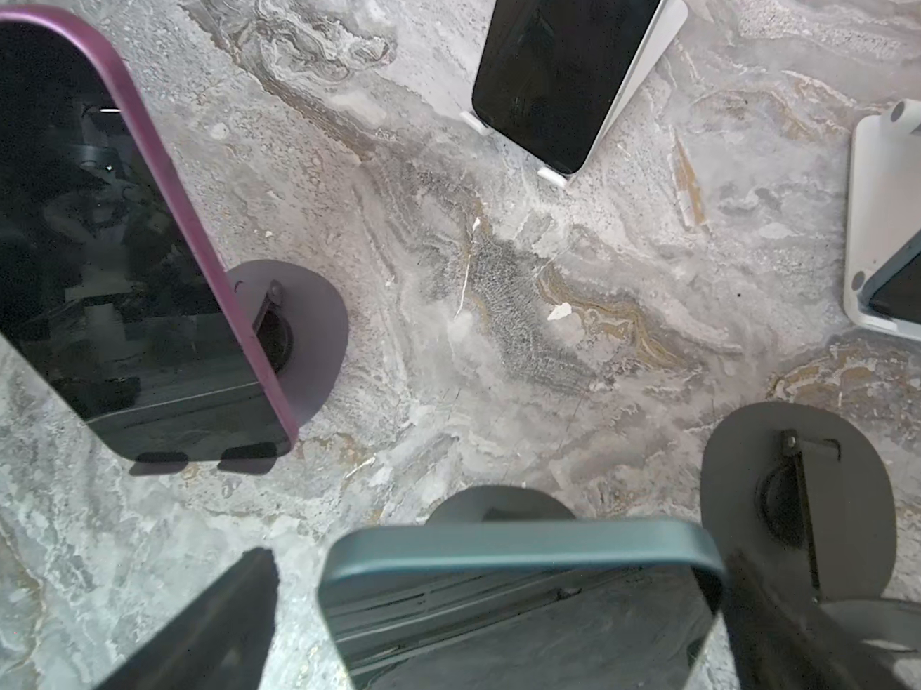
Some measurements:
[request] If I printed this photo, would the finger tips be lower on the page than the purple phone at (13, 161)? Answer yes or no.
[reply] yes
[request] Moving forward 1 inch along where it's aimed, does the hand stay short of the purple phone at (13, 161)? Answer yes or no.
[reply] yes
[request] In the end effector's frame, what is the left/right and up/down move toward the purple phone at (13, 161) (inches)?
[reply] left 4.3 inches, up 2.6 inches
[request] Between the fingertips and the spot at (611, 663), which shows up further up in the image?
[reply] the fingertips
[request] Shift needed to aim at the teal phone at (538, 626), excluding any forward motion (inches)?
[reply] right 0.3 inches, down 0.1 inches
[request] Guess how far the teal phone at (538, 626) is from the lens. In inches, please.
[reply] 3.4 inches
